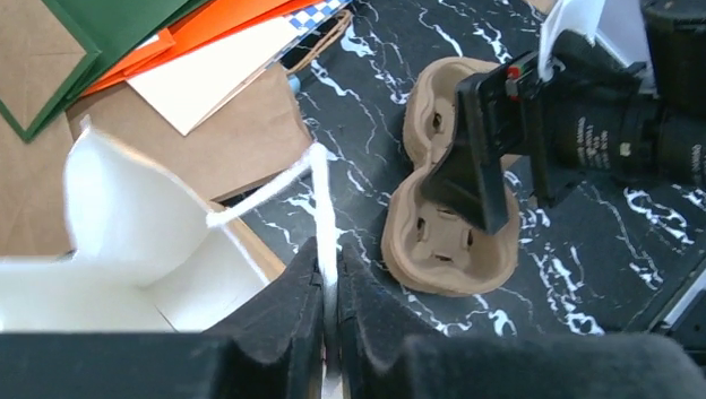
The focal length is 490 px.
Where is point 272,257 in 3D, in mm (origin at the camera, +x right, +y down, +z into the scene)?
(-75, 53, 454)

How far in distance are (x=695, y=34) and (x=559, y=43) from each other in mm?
87

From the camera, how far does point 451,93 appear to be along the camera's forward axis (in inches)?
18.59

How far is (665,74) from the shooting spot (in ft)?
0.711

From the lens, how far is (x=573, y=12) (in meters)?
0.269

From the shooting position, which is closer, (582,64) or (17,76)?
(582,64)

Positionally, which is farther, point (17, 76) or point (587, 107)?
point (17, 76)

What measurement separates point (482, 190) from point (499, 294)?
0.233 m

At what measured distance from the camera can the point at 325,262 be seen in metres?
0.119

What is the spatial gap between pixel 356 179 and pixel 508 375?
46.8 centimetres

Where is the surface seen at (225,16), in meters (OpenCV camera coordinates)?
(-0.120, -0.173, 0.454)

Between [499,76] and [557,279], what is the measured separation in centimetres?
30.8

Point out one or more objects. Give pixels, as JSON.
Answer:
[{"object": "two-cup pulp carrier", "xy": [455, 220]}]

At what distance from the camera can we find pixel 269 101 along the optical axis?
0.457 meters

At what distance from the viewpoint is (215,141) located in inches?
17.31

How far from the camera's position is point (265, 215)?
0.475m

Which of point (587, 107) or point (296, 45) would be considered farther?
point (296, 45)

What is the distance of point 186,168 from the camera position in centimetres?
43.0
